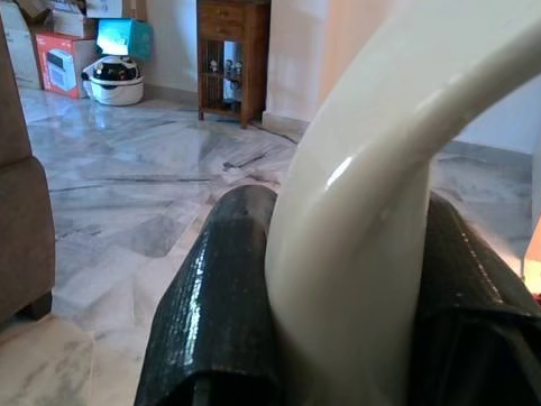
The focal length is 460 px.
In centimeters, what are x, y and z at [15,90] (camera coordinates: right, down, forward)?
(-52.1, -23.0, 92.8)

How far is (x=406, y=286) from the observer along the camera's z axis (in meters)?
0.059

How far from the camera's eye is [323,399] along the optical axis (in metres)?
0.063

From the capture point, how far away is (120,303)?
123.5cm

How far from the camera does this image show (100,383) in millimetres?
1001

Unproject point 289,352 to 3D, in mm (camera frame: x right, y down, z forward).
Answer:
(2, 20, 61)

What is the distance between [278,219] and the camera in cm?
6.0

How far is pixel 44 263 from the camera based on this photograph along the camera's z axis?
3.508 feet

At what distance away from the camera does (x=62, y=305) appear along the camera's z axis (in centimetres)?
121.7

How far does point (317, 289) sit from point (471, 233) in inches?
1.38

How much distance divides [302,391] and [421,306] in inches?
0.80

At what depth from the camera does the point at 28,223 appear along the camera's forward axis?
980mm

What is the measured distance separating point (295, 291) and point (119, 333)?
1.186 m

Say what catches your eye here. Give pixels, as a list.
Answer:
- dustpan handle (361, 283)
